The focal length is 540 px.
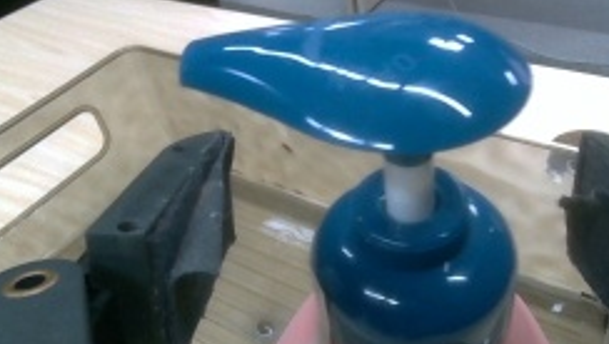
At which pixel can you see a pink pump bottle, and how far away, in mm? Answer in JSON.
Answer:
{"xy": [410, 330], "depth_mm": 89}

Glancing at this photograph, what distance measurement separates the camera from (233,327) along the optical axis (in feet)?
0.815

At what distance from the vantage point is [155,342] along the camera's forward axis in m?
0.073

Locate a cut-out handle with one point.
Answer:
(23, 170)

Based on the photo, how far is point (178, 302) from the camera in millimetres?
77

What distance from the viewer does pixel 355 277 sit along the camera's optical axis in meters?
0.093

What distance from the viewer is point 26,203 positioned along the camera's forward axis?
1.090ft

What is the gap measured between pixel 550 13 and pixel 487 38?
73.15 inches

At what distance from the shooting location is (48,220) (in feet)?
0.935

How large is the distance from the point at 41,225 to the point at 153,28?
10.07 inches

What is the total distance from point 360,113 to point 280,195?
0.236 m

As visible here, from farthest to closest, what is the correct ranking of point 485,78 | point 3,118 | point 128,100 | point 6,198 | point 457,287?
point 3,118 → point 6,198 → point 128,100 → point 457,287 → point 485,78

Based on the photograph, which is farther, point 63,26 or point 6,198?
point 63,26

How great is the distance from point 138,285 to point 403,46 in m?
0.045

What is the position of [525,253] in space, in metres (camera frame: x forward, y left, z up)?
(0.235, -0.098, -0.036)

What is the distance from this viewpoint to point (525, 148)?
7.90 inches

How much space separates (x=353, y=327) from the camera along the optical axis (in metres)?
0.094

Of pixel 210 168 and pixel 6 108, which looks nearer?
pixel 210 168

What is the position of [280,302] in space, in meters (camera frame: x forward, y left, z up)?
(0.253, 0.010, -0.059)
